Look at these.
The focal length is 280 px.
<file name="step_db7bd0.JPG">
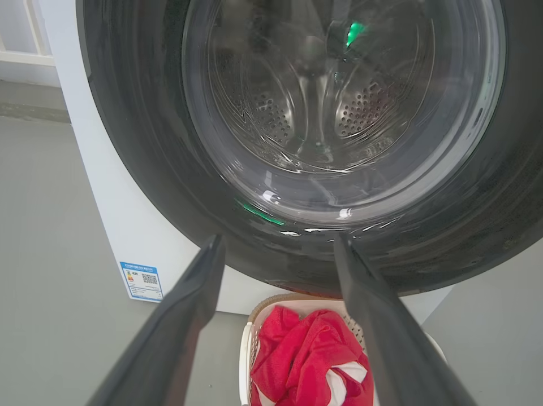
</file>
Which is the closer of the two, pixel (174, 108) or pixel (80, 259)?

pixel (174, 108)

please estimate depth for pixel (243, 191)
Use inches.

15

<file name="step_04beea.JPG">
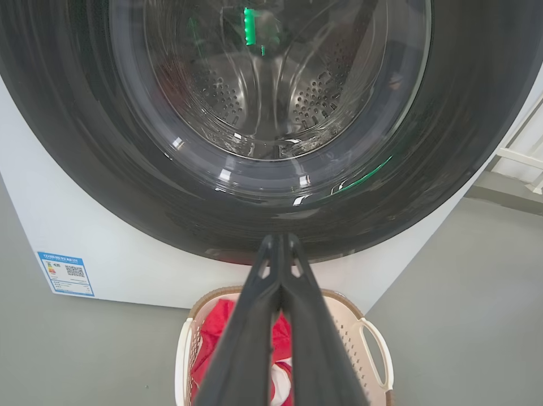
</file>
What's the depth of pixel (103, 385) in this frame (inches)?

17

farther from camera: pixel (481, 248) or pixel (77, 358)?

pixel (481, 248)

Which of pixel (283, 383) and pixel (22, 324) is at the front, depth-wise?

pixel (283, 383)

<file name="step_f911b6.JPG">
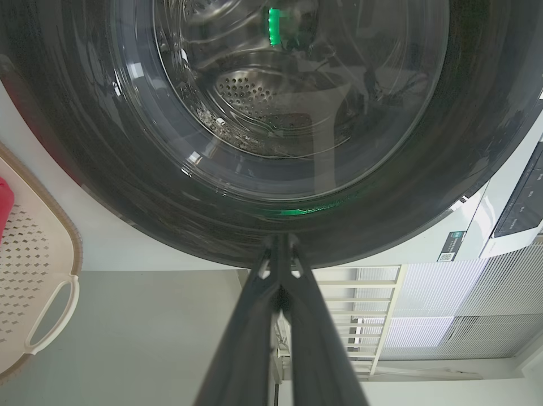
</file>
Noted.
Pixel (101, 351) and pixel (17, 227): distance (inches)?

16

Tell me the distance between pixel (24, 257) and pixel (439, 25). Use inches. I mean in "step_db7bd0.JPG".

35

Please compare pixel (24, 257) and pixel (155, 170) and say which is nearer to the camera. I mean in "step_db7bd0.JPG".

pixel (155, 170)

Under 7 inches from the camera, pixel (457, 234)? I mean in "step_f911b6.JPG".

No.

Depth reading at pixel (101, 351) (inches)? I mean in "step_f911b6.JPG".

25

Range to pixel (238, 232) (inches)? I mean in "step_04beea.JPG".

14

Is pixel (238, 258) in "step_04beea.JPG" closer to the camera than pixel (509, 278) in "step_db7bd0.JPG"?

Yes.

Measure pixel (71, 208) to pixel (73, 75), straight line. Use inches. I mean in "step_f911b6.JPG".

9

